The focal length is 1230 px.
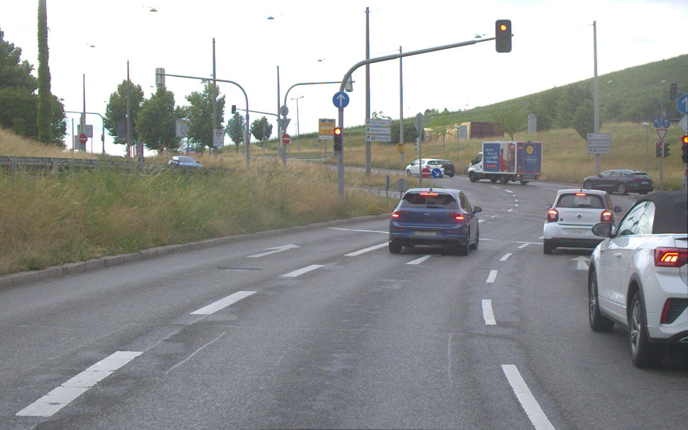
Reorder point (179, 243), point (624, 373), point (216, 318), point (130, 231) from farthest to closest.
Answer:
point (179, 243)
point (130, 231)
point (216, 318)
point (624, 373)

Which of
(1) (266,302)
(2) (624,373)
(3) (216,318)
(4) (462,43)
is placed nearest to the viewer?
(2) (624,373)

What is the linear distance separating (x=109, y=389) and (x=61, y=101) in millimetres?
66537

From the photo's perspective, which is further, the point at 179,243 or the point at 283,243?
the point at 283,243

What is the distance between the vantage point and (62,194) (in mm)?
21888

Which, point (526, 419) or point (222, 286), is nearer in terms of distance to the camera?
point (526, 419)

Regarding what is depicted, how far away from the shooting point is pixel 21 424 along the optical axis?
25.3 ft

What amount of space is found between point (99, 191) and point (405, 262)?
6.64 m

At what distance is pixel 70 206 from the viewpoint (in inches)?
820

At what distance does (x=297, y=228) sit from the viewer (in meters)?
33.9

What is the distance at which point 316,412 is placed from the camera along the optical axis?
831 cm

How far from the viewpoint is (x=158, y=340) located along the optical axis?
38.3 feet

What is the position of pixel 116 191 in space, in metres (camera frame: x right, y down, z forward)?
(-4.69, -0.40, 25.54)

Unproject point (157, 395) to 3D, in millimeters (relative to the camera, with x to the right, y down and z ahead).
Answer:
(-1313, 1305, 8734)

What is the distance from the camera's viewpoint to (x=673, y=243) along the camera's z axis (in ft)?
33.3

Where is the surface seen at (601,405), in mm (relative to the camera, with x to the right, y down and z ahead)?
(1854, 1381, 8773)

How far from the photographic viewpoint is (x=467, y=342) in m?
11.8

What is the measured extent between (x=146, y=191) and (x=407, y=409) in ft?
63.9

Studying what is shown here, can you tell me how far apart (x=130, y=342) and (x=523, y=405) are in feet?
14.4

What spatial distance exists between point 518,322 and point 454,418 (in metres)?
5.80

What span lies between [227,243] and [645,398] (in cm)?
1914

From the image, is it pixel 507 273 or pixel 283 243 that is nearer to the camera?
pixel 507 273

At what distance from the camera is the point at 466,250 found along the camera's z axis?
27.6 metres
